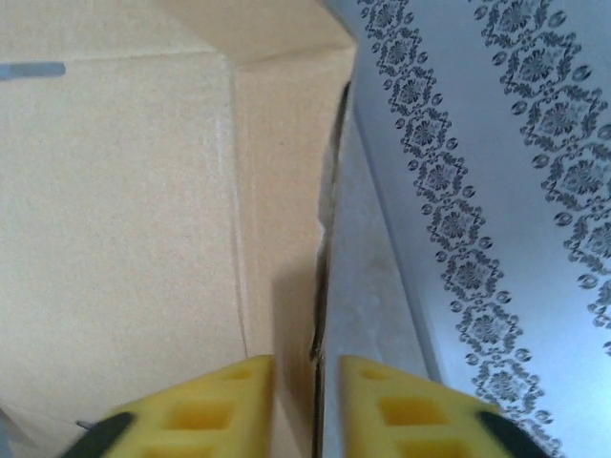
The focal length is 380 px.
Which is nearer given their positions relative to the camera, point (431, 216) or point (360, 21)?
point (431, 216)

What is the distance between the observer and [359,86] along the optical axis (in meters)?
0.53

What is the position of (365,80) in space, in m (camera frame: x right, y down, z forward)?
(0.083, -0.213, 0.523)

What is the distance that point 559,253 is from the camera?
351 mm

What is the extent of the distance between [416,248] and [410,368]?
0.14 m

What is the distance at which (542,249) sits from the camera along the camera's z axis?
14.23 inches

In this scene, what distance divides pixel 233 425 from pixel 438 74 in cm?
47.0

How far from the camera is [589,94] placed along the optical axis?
1.085 feet

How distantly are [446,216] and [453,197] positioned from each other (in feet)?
0.08

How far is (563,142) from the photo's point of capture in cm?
34.7

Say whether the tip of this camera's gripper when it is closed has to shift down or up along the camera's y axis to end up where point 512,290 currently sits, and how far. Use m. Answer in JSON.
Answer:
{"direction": "down", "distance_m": 0.024}

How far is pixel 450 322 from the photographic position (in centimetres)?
43.5

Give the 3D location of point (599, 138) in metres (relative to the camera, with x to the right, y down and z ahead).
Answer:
(0.258, -0.083, 0.326)

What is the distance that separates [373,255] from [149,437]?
15.47 inches

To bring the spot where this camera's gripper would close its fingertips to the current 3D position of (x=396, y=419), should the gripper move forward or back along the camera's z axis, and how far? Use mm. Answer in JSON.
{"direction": "back", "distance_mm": 20}

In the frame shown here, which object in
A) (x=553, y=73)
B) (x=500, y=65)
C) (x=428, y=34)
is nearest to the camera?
(x=553, y=73)

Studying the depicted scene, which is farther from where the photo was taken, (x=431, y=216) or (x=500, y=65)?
(x=431, y=216)

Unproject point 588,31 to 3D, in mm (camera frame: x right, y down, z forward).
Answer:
(252, -180, 331)

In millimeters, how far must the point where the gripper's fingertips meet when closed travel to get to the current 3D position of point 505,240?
360

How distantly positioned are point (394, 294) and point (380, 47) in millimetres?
329

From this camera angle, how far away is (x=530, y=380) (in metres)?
0.37

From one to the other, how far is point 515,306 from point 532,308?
0.63 inches

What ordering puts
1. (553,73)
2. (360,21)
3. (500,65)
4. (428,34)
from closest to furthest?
(553,73)
(500,65)
(428,34)
(360,21)

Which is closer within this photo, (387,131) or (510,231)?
(510,231)

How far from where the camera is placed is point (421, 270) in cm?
46.1

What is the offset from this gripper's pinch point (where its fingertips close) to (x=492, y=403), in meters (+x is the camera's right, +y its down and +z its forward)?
(0.200, 0.148, 0.306)

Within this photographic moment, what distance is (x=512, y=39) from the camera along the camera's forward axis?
379 millimetres
